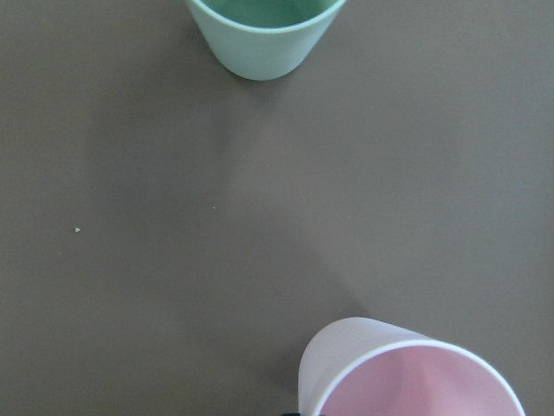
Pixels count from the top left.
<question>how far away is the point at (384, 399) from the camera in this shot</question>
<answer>232 millimeters.</answer>
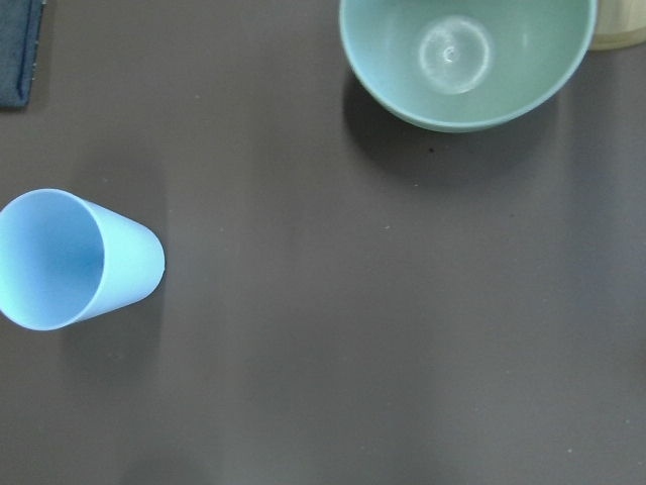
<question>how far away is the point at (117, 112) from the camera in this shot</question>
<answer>346 millimeters.</answer>
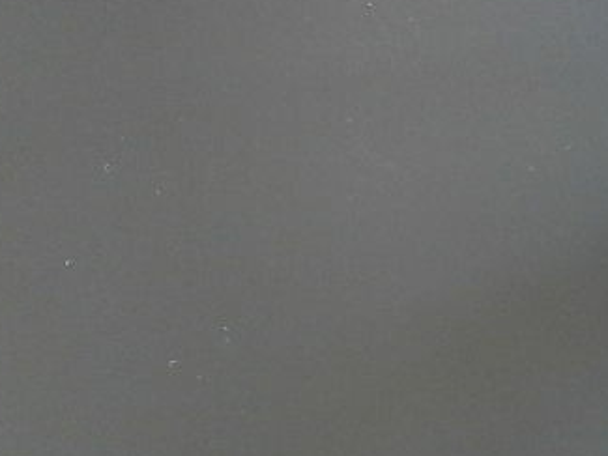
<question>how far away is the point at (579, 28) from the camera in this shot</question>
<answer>373 millimeters.</answer>
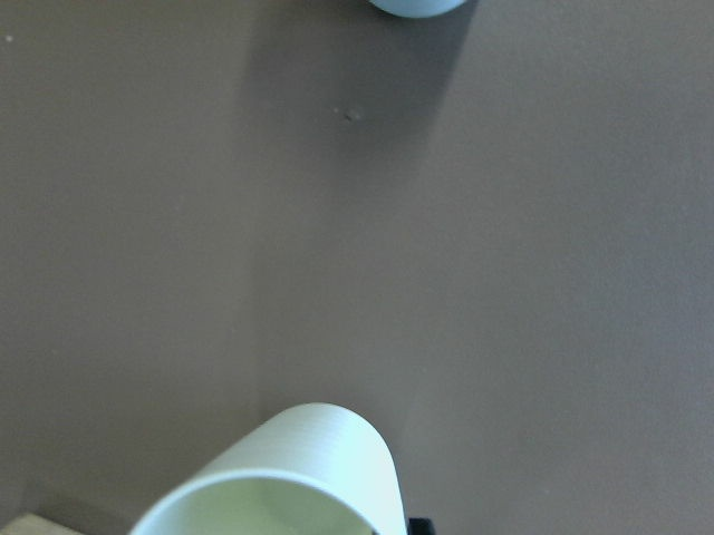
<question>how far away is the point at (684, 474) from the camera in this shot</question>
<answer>198 millimeters.</answer>
